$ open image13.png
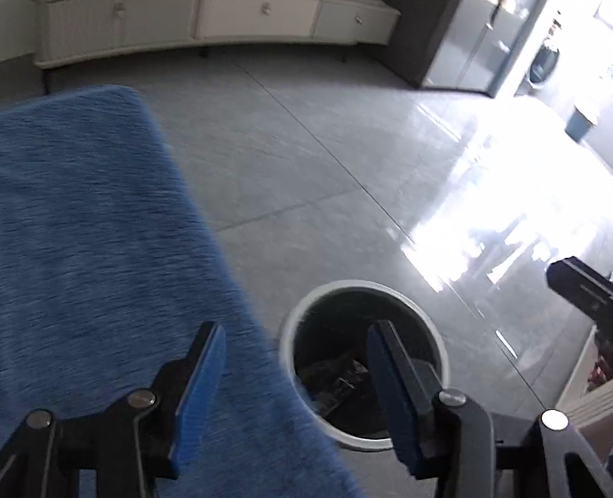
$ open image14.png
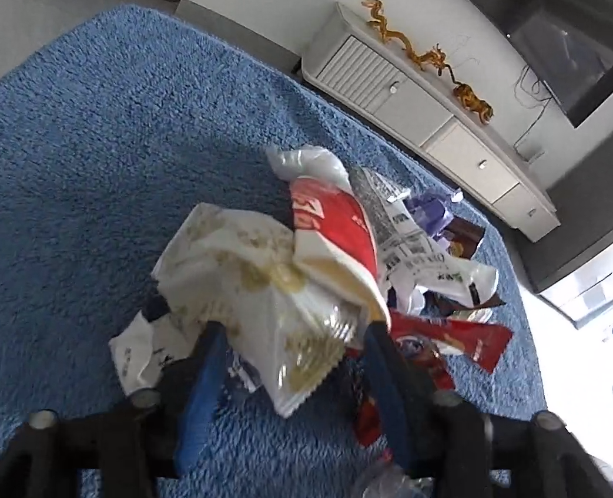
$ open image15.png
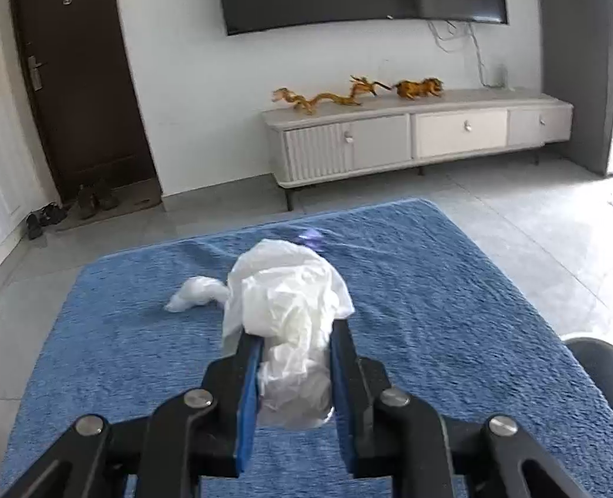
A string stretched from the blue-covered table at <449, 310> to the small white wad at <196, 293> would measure 29.6 centimetres.
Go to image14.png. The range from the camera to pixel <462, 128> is 146.2 centimetres.
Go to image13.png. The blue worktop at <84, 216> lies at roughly 22.8 centimetres from the camera.
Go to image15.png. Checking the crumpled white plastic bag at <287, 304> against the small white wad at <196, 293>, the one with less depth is the crumpled white plastic bag.
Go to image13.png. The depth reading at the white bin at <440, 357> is 49.6 centimetres.
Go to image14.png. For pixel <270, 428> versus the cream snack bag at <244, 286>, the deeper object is pixel <270, 428>.
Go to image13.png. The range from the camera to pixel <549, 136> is 238.1 centimetres.
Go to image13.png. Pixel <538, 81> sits 261.9 centimetres from the camera.
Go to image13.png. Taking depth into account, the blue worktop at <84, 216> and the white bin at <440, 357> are 48.7 centimetres apart.
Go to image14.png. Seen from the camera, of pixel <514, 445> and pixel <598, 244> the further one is pixel <598, 244>.
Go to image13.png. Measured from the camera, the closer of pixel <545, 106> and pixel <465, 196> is pixel <465, 196>.
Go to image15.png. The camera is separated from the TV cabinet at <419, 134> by 159.2 centimetres.
